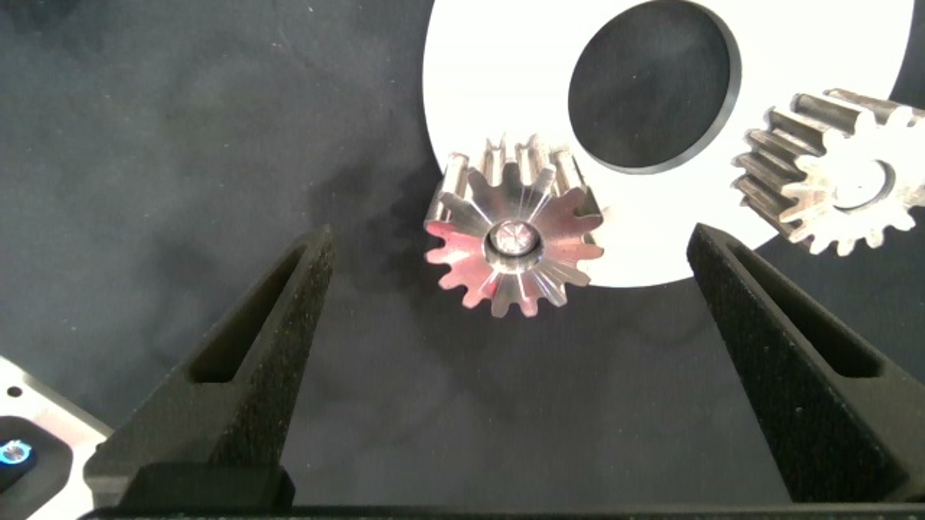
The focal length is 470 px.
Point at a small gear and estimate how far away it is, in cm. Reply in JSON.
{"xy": [830, 182], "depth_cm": 12.3}
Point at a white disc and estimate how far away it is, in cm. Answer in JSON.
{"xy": [811, 45], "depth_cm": 13.2}
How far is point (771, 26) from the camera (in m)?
0.130
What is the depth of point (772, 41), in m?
0.132
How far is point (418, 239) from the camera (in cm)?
17.6
